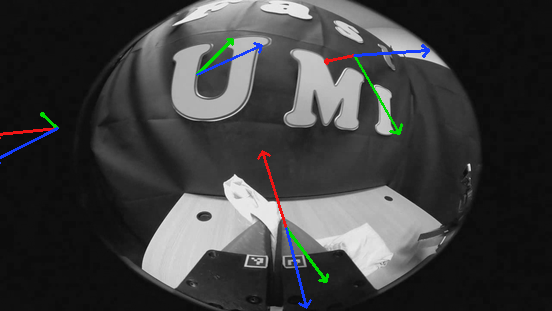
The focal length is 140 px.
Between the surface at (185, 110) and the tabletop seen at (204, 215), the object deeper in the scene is the tabletop seen at (204, 215).
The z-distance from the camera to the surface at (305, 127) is 16.2 in.
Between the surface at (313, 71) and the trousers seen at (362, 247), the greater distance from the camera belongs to the surface at (313, 71).
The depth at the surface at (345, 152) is 19.1 in.
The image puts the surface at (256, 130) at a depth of 15.3 in.
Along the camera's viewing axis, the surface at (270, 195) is 19.9 in out.
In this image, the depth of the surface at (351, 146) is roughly 18.9 in.
